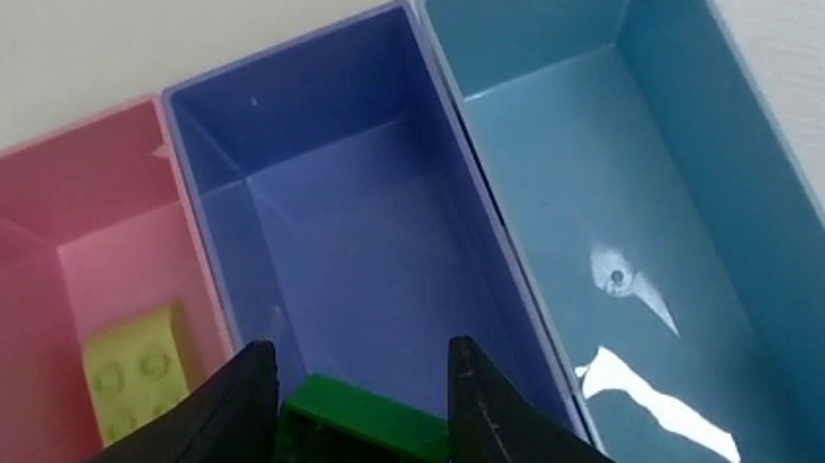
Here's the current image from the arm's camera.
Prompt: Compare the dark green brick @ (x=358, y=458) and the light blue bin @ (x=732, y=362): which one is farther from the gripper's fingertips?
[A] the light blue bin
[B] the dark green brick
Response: [A] the light blue bin

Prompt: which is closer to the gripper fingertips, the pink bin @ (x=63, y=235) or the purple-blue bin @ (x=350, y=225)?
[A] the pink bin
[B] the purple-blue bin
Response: [B] the purple-blue bin

